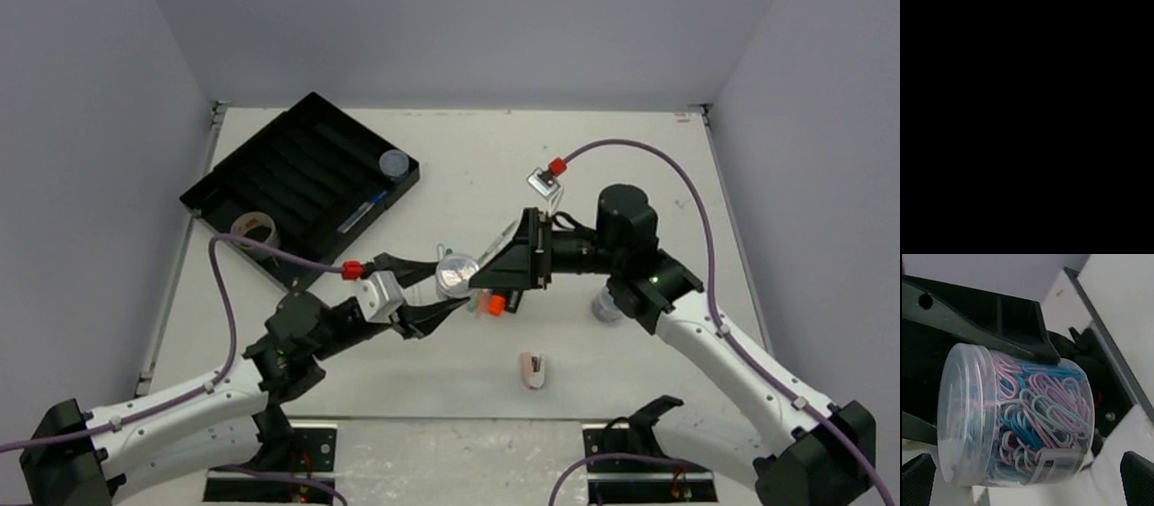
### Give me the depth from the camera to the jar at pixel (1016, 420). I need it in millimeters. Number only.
130

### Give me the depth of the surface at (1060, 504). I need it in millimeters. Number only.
605

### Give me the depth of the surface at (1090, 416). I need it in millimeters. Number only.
144

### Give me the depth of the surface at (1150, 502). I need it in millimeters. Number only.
100

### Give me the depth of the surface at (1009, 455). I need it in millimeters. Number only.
130

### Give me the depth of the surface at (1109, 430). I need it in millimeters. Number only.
524

